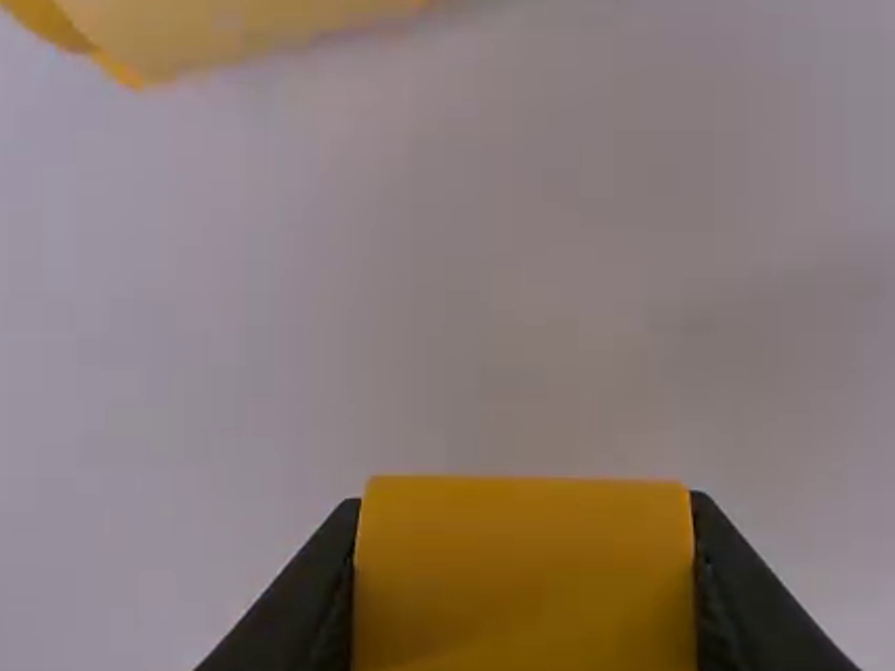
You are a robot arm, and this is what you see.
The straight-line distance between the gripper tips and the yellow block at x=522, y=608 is 0.018 m.
